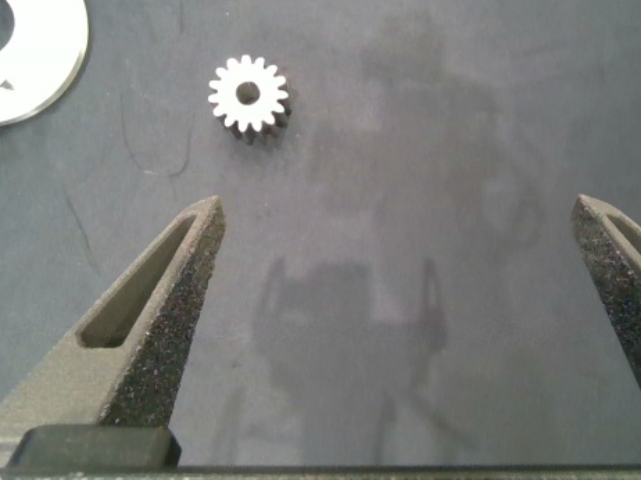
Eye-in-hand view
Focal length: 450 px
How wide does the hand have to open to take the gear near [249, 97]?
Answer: roughly 4.8 cm
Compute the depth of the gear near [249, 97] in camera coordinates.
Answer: roughly 30.4 cm
